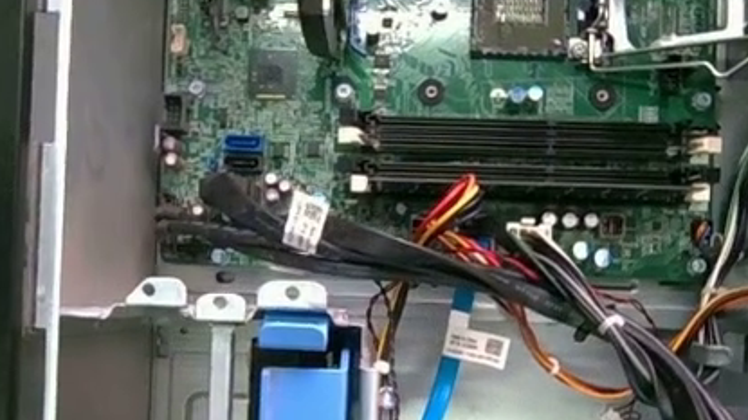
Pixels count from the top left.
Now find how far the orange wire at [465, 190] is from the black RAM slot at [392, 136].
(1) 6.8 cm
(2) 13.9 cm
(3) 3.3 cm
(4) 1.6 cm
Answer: 1
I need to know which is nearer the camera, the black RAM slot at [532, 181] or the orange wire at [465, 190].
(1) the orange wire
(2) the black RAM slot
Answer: 1
